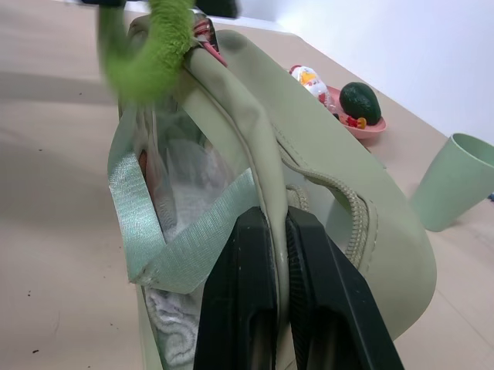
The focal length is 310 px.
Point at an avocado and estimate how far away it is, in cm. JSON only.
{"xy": [359, 102], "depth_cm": 53.5}
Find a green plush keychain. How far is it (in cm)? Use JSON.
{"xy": [140, 76], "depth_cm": 13.1}
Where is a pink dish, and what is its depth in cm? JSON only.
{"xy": [371, 131], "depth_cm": 48.5}
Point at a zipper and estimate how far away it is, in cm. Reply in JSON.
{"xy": [353, 252], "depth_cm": 9.2}
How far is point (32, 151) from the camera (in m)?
0.290
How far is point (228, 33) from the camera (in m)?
0.170
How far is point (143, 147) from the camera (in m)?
0.190
